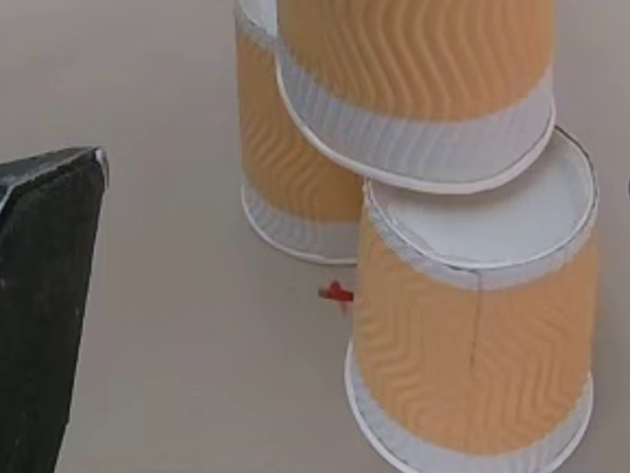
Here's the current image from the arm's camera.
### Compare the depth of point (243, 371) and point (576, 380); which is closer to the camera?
point (576, 380)

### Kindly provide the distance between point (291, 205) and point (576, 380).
0.10 m

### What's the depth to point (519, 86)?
0.18 m

